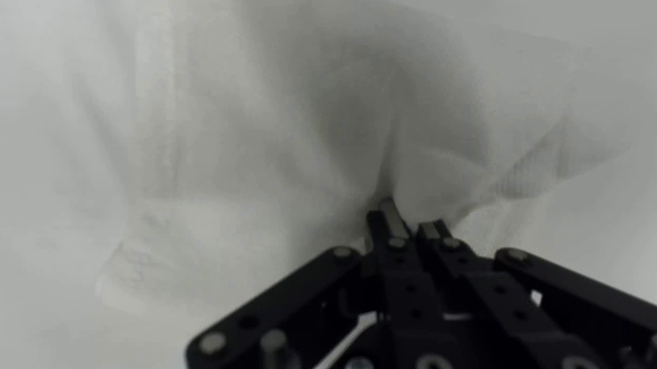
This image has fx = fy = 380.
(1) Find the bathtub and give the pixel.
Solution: not in the image
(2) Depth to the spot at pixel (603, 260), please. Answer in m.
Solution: 0.184 metres
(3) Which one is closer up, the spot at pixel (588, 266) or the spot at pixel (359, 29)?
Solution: the spot at pixel (359, 29)
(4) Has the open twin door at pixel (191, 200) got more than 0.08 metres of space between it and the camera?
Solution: can't see any open twin door
